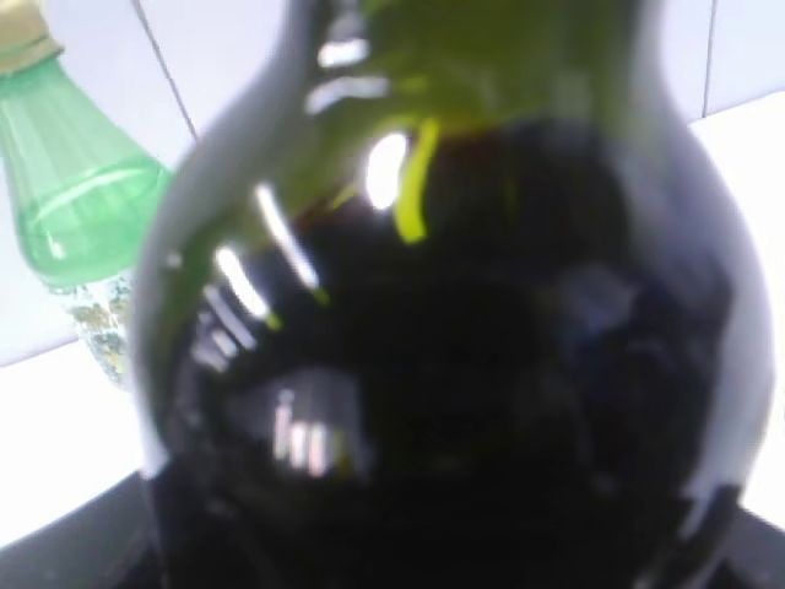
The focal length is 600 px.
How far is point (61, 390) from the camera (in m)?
0.428
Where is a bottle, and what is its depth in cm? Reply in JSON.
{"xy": [86, 189], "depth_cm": 22.4}
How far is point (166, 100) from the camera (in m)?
0.407
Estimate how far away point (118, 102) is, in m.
0.400
